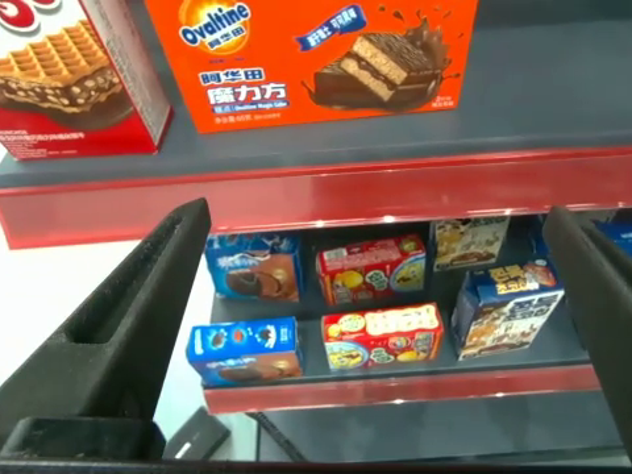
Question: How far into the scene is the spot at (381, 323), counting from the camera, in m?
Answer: 0.502

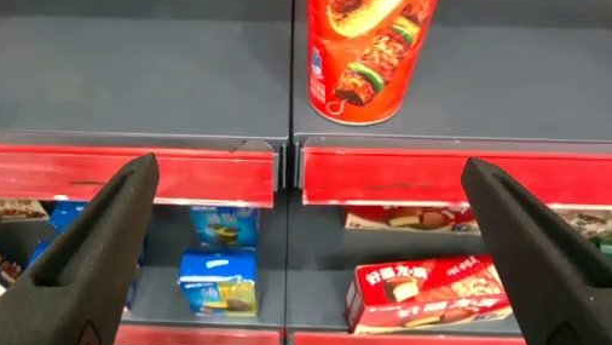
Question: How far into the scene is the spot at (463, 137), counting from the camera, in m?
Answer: 0.252

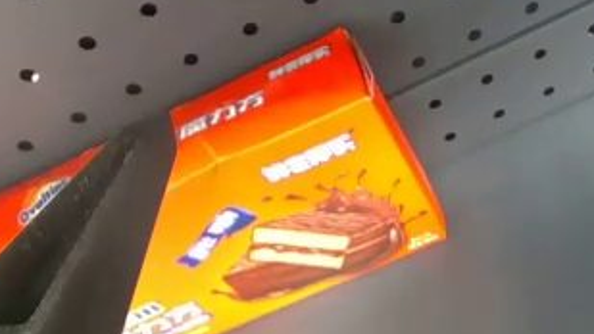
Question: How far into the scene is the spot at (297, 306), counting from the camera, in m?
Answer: 0.283

